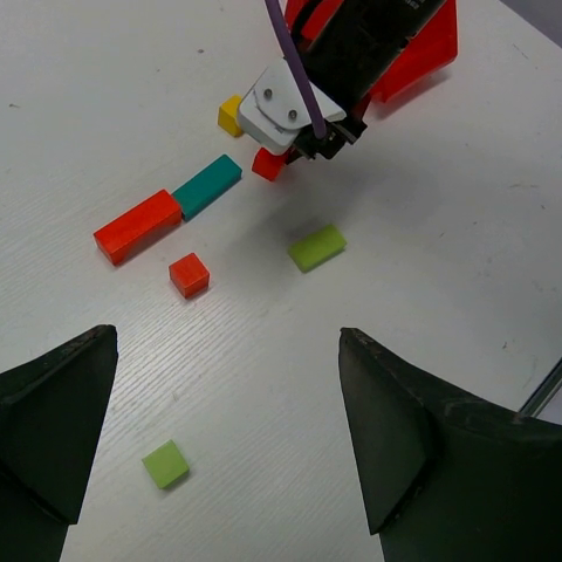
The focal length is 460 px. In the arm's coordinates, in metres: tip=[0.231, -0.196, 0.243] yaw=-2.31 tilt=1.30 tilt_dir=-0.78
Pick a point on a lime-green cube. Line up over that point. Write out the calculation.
Lime-green cube: pixel (165, 465)
Spot straight below the gripper: (192, 425)
Offset right in the image: about -0.018 m
Offset up in the image: about -0.030 m
Image right, in the arm's axes = (cos(yaw), sin(yaw)) = (cos(-2.31), sin(-2.31)) = (-0.674, -0.739)
Image up, in the arm's axes = (-sin(yaw), cos(yaw)) = (0.739, -0.674)
Move = offset right * image right + offset up * image up = -0.018 * (-0.674, -0.739) + (-0.030) * (0.739, -0.674) = (-0.010, 0.034) m
Goal = tip + move = (0.231, -0.196) + (-0.010, 0.034) = (0.221, -0.162) m
Distance to move = sqrt((-0.010)^2 + 0.034^2) = 0.035 m
Lined up before moving (within 0.02 m)? 0.035 >= 0.02, so no
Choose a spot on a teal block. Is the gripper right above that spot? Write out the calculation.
Teal block: pixel (199, 192)
Spot straight below the gripper: (192, 425)
Offset right in the image: about -0.004 m
Offset up in the image: about 0.206 m
Image right, in the arm's axes = (cos(yaw), sin(yaw)) = (cos(-2.31), sin(-2.31)) = (-0.674, -0.739)
Image up, in the arm's axes = (-sin(yaw), cos(yaw)) = (0.739, -0.674)
Move = offset right * image right + offset up * image up = -0.004 * (-0.674, -0.739) + 0.206 * (0.739, -0.674) = (0.155, -0.136) m
Goal = tip + move = (0.231, -0.196) + (0.155, -0.136) = (0.386, -0.332) m
Distance to move = sqrt(0.155^2 + (-0.136)^2) = 0.206 m
Lined up (within 0.02 m)? 0.206 >= 0.02, so no
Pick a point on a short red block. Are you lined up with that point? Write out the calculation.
Short red block: pixel (145, 223)
Spot straight below the gripper: (192, 425)
Offset right in the image: about -0.048 m
Offset up in the image: about 0.164 m
Image right, in the arm's axes = (cos(yaw), sin(yaw)) = (cos(-2.31), sin(-2.31)) = (-0.674, -0.739)
Image up, in the arm's axes = (-sin(yaw), cos(yaw)) = (0.739, -0.674)
Move = offset right * image right + offset up * image up = -0.048 * (-0.674, -0.739) + 0.164 * (0.739, -0.674) = (0.154, -0.075) m
Goal = tip + move = (0.231, -0.196) + (0.154, -0.075) = (0.385, -0.271) m
Distance to move = sqrt(0.154^2 + (-0.075)^2) = 0.171 m
Lined up (within 0.02 m)? 0.171 >= 0.02, so no
